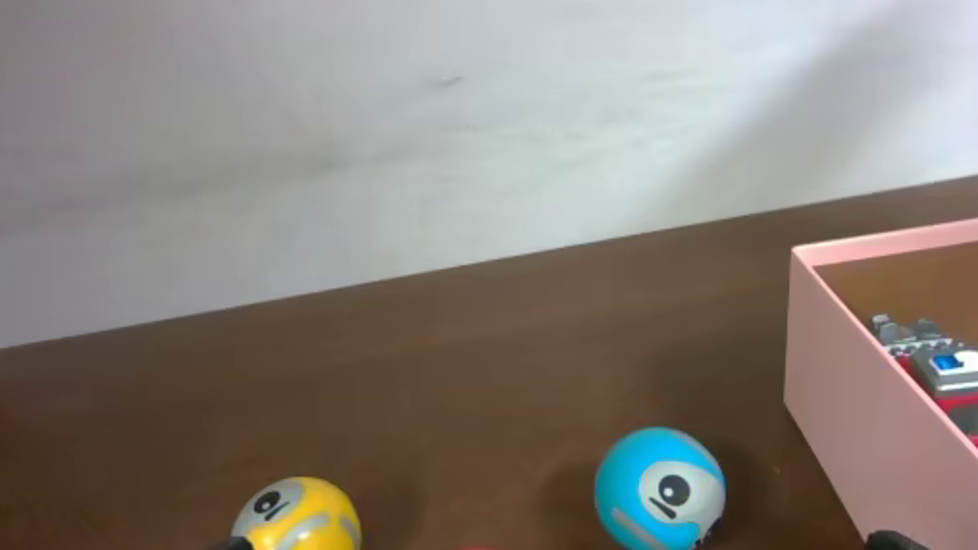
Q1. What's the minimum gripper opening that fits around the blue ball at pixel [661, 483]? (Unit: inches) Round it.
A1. Probably around 2 inches.

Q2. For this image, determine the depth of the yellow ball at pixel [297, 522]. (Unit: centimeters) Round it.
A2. Roughly 28 centimeters from the viewpoint.

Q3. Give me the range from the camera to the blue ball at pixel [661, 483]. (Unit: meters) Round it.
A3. Around 0.26 meters.

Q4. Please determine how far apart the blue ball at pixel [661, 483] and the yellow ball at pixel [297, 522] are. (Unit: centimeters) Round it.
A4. It's about 16 centimeters.

